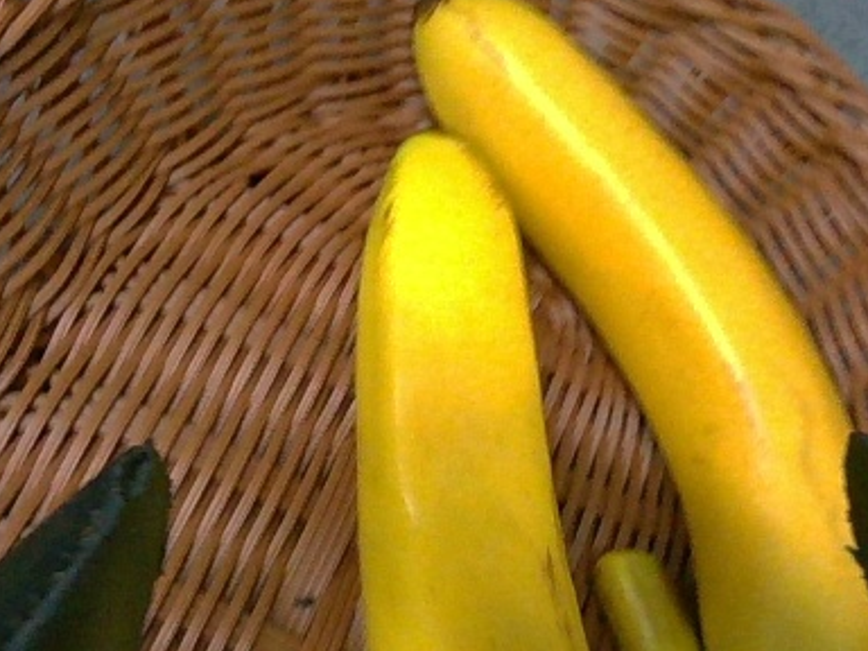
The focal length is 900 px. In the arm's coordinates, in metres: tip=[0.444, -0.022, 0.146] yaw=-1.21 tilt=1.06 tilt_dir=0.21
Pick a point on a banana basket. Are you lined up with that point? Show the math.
Banana basket: at (55, 233)
Where the gripper would land if lowered vertically: (296, 611)
Gap right in the image ≈ -0.063 m
Gap up in the image ≈ 0.073 m
Image right, in the arm's axes = (cos(yaw), sin(yaw)) = (cos(-1.21), sin(-1.21)) = (0.353, -0.936)
Image up, in the arm's axes = (-sin(yaw), cos(yaw)) = (0.936, 0.353)
Move = gap right × image right + gap up × image up = -0.063 × (0.353, -0.936) + 0.073 × (0.936, 0.353) = (0.046, 0.085) m
Target = tip + move = (0.444, -0.022) + (0.046, 0.085) = (0.490, 0.063) m
Length of the move = √(0.046² + 0.085²) = 0.097 m
Lined up (within 0.02 m)? 0.097 ≥ 0.02, so no
